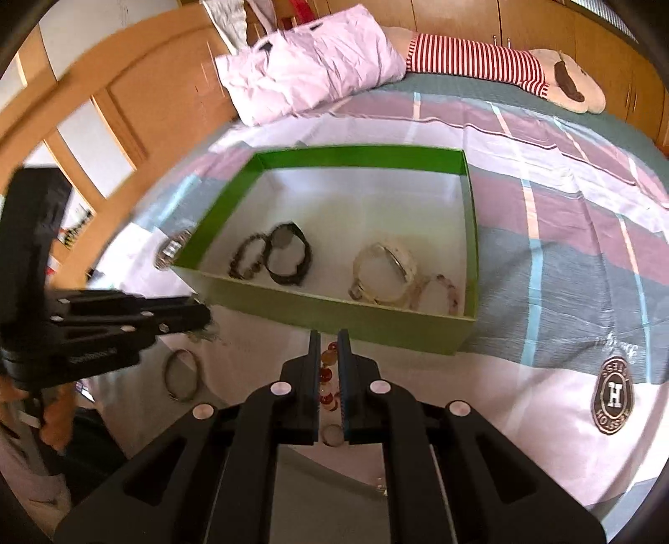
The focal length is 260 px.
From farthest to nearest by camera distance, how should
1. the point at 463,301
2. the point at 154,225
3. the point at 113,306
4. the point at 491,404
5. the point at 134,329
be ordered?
the point at 154,225 → the point at 463,301 → the point at 491,404 → the point at 113,306 → the point at 134,329

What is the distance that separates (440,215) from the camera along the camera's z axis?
0.920 feet

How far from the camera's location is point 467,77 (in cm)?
62.7

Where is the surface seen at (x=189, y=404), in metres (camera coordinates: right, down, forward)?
(-0.146, 0.137, 0.212)

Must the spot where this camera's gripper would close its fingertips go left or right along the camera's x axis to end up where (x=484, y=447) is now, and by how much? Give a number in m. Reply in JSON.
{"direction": "right", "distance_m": 0.042}

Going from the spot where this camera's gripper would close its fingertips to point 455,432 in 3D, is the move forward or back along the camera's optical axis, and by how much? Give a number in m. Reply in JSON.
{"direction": "back", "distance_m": 0.073}

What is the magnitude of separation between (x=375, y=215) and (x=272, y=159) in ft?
0.54

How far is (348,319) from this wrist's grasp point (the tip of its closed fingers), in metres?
0.06

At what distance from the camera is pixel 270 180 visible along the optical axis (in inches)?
14.36

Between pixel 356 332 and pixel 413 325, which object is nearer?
pixel 413 325

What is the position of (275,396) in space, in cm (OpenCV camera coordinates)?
(-1.8, 3.9, 7.4)

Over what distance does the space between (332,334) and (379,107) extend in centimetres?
53.8

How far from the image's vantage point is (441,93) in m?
0.52

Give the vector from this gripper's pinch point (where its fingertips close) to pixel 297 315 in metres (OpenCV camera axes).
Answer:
(-0.029, -0.001, 0.083)

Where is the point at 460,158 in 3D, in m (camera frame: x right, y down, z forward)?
(0.147, -0.128, 0.244)

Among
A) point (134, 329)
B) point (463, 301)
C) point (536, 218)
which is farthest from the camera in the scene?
point (536, 218)

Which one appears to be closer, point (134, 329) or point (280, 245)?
point (134, 329)

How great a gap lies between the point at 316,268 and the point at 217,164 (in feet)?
1.29

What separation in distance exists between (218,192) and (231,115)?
16.30 inches

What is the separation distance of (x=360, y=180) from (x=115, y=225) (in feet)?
1.80

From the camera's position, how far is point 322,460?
16.6cm

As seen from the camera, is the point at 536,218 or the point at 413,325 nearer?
the point at 413,325

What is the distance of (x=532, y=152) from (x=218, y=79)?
81.4 centimetres

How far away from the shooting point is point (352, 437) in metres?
0.07

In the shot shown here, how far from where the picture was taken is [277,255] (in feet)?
0.98

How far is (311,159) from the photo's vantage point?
12.41 inches

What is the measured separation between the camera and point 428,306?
22.1 cm
